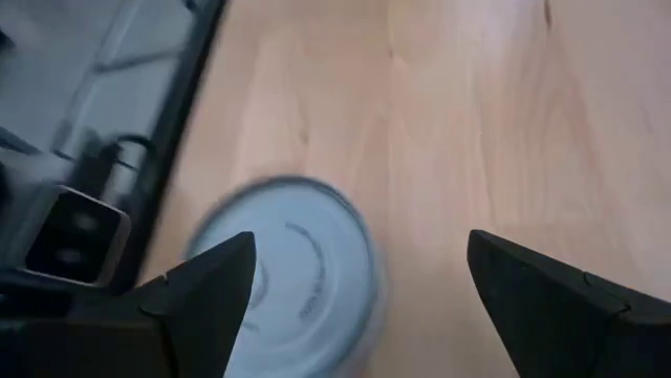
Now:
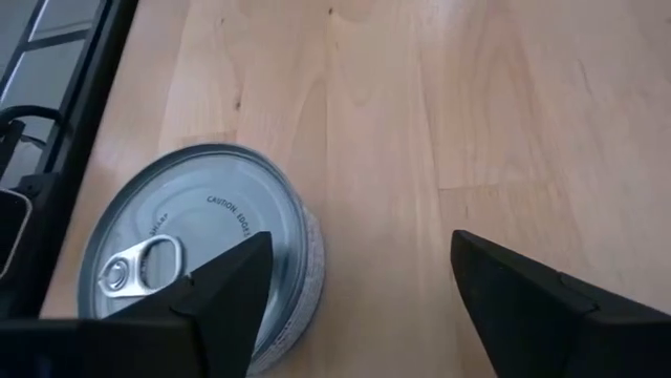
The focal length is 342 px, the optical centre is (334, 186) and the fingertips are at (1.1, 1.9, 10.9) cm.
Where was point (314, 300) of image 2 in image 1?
[376, 326]
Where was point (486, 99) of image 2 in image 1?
[543, 141]
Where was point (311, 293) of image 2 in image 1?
[375, 319]
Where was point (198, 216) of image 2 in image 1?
[277, 241]
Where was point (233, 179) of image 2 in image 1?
[308, 209]
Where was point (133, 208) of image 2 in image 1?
[219, 230]
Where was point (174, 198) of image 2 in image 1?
[256, 224]
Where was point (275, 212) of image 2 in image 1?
[345, 240]
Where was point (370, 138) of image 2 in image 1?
[429, 174]
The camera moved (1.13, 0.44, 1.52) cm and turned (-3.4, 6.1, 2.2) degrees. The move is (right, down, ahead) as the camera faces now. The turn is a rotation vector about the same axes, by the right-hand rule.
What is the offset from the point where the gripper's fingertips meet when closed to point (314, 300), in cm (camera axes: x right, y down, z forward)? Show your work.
Same point in image 1: (376, 326)
Lens distortion: small
Corrected for the turn = (376, 326) rotated by (3.4, -6.1, -2.2) degrees = (344, 301)
Shift in x = 344 − 314 = 30 px
Pixels from centre = 344 − 334 = 10 px
Depth = (focal length × move right − pixels from centre × move ahead) / shift = (342 × 1.13 − 10 × 1.52) / 30 = (386.46 − 15.2) / 30 = 371.26 / 30 = 12.4 cm
Right of the camera = (x − centre x) × depth / focal length = (314 − 334) × 12.4 / 342 = -0.7 cm
Down from the camera = (y − centre y) × depth / focal length = (300 − 186) × 12.4 / 342 = 4.1 cm
From the fingertips = (right, down, depth) − fingertips = (-0.7, 4.1, 12.4) − (1.1, 1.9, 10.9) = (-1.8, 2.2, 1.5) cm
Between the fingers? no
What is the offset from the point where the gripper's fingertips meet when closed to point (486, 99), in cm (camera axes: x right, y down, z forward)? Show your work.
Same point in image 1: (543, 141)
Lens distortion: small
Corrected for the turn = (543, 141) rotated by (3.4, -6.1, -2.2) degrees = (496, 116)
Shift in y = 116 − 99 = 17 px
Pixels from centre = 116 − 186 = -70 px
Depth = (focal length × move down − pixels from centre × move ahead) / shift = (342 × 0.44 − (-70) × 1.52) / 17 = (150.48 − (-106.4)) / 17 = 256.88 / 17 = 15.1 cm
Right of the camera = (x − centre x) × depth / focal length = (486 − 334) × 15.1 / 342 = 6.7 cm
Down from the camera = (y − centre y) × depth / focal length = (99 − 186) × 15.1 / 342 = -3.8 cm
From the fingertips = (right, down, depth) − fingertips = (6.7, -3.8, 15.1) − (1.1, 1.9, 10.9) = (5.6, -5.7, 4.2) cm
Between the fingers? no
